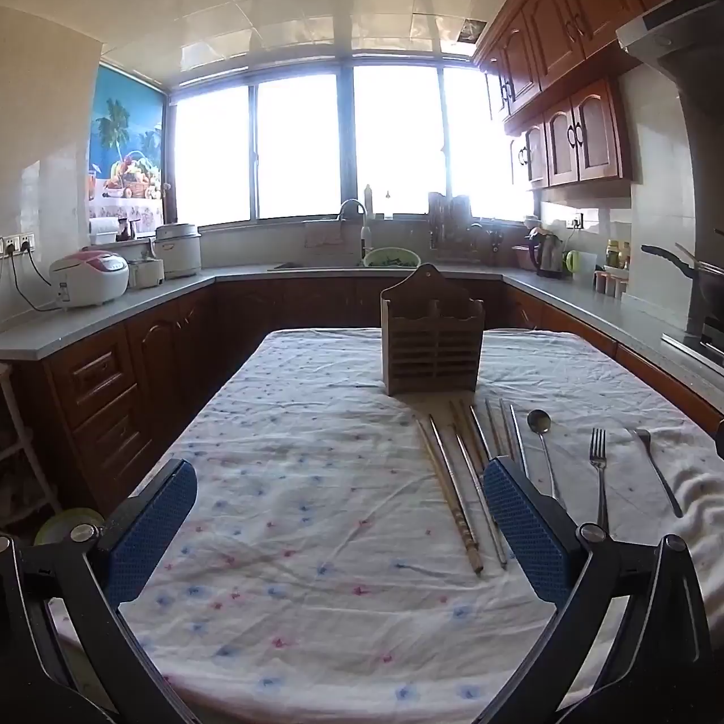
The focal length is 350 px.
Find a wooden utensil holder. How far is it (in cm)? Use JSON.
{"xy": [433, 326], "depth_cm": 47.3}
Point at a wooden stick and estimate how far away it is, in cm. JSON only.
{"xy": [445, 482], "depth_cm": 31.8}
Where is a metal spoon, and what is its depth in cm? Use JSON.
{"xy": [540, 423], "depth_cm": 39.3}
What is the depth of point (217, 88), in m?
1.87
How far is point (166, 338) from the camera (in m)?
1.28
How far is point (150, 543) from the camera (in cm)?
7.1
